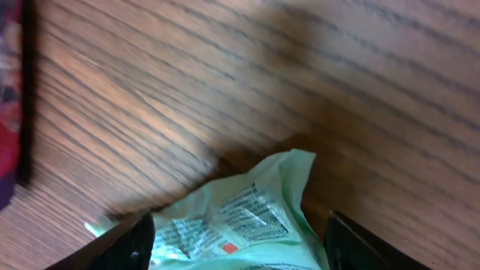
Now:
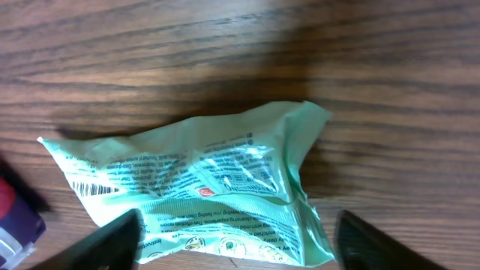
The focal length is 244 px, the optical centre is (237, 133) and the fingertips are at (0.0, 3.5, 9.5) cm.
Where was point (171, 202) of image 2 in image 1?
[202, 267]
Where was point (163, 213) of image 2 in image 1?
out of view
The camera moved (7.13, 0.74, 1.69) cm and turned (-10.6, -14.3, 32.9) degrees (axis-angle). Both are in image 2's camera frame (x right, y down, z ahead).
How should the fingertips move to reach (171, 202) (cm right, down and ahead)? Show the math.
In image 1: (202, 267)
Lens distortion: small
With the camera's turn undone = (202, 267) rotated by (10.6, 14.3, -32.9) degrees = (323, 199)
Parallax in x = 323 - 171 = 152 px
Pixels from centre = 323 - 237 = 86 px
Depth = (focal length * move right - pixels from centre * move ahead) / parallax = (244 * 7.13 - 86 * 1.69) / 152 = (1739.72 - 145.34) / 152 = 1594.38 / 152 = 10.5 cm
Right of the camera = (x - centre x) * depth / focal length = (171 - 237) * 10.5 / 244 = -2.8 cm
Down from the camera = (y - centre y) * depth / focal length = (202 - 133) * 10.5 / 244 = 3.0 cm
Offset = (right, down, depth) - fingertips = (-2.8, 3.0, 10.5) - (0.0, 3.5, 9.5) = (-2.8, -0.5, 1.0) cm
Between the fingers? maybe
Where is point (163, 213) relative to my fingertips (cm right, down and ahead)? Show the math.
In image 1: out of view, so can't triangulate
Depth: about 10.7 cm
Right of the camera = (x - centre x) * depth / focal length = (163 - 237) * 10.7 / 244 = -3.2 cm
Down from the camera = (y - centre y) * depth / focal length = (213 - 133) * 10.7 / 244 = 3.5 cm
Offset = (right, down, depth) - fingertips = (-3.2, 3.5, 10.7) - (0.0, 3.5, 9.5) = (-3.2, 0.0, 1.2) cm
Between the fingers? maybe
